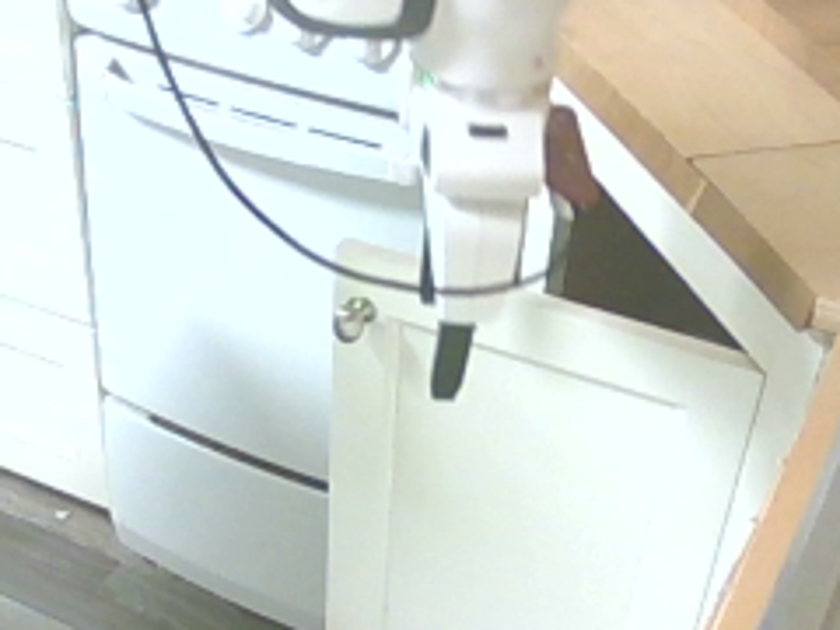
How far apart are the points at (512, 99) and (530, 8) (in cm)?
5.5
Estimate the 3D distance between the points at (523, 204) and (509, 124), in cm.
4.6
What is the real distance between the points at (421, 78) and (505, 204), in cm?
8.7
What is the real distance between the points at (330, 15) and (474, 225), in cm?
13.8
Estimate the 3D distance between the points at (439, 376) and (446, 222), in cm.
15.5
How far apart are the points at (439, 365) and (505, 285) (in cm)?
11.6
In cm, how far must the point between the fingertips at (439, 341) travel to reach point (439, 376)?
5.0
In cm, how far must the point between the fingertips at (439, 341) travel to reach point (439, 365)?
5.5
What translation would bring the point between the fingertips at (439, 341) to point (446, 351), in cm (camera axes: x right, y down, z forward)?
0.1, 0.9, -6.4
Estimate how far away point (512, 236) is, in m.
0.772
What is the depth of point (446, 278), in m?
0.783
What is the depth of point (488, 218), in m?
0.769
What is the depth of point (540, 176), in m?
0.759
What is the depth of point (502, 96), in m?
0.770
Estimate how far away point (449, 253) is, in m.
0.775
